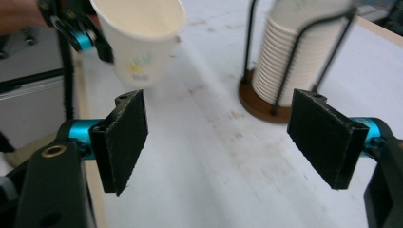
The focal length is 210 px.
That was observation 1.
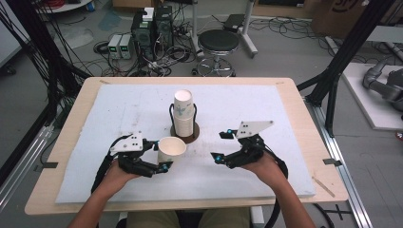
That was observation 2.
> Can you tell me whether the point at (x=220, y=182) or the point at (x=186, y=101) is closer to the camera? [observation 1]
point at (x=220, y=182)
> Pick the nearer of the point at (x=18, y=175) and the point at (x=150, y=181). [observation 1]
point at (x=18, y=175)
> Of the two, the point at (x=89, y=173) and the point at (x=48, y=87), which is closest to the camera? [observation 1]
point at (x=89, y=173)
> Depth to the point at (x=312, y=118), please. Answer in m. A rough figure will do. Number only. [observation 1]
0.09
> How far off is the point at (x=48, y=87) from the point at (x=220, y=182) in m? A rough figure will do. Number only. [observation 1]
1.43
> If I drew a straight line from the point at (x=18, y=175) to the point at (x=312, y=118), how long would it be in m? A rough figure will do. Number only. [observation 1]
0.11
